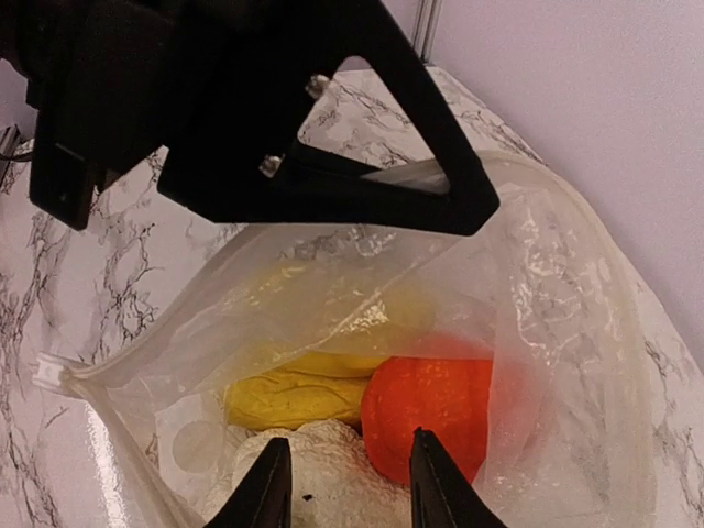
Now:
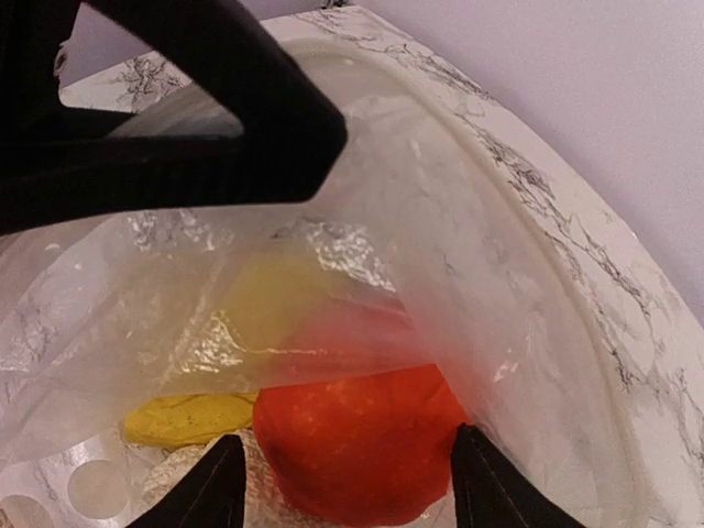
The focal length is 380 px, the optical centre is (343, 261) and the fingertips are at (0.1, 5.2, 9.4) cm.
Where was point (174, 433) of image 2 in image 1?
[270, 415]
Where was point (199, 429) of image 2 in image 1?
[294, 414]
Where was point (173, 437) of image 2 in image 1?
[267, 418]
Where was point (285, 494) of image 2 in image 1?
[375, 465]
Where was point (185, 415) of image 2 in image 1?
[285, 400]
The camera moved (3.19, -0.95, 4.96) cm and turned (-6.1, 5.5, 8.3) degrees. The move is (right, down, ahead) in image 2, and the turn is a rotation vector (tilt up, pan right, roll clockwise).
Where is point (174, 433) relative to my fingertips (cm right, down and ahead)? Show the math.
Match in image 1: (270, 415)
Lens distortion: too large to triangulate
Depth ≈ 15.5 cm
Right of the camera ≈ -8.0 cm
Down from the camera ≈ 8.2 cm
From the fingertips = (right, down, depth) − fingertips = (-8.0, 8.2, 15.5) − (0.1, 5.2, 9.4) = (-8.1, 3.0, 6.1) cm
Would the fingertips close on that exact spot? no
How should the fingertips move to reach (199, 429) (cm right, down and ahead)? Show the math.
Match in image 1: (294, 414)
Lens distortion: too large to triangulate
Depth ≈ 15.7 cm
Right of the camera ≈ -6.7 cm
Down from the camera ≈ 7.9 cm
From the fingertips = (right, down, depth) − fingertips = (-6.7, 7.9, 15.7) − (0.1, 5.2, 9.4) = (-6.8, 2.7, 6.3) cm
Would the fingertips close on that exact spot? no
